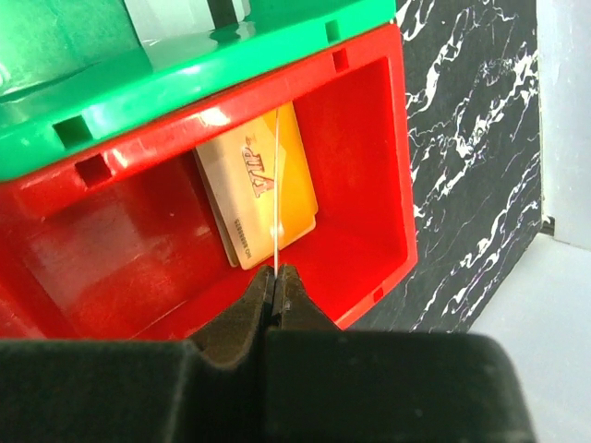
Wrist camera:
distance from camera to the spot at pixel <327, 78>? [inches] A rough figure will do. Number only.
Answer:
5
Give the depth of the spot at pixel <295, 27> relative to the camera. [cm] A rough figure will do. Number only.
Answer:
13
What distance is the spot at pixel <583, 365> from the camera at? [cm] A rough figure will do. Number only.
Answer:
45
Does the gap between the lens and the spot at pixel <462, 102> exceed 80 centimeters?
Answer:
No.
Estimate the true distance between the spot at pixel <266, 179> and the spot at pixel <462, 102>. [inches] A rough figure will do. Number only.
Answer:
9
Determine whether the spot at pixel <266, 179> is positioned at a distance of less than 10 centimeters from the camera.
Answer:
No.
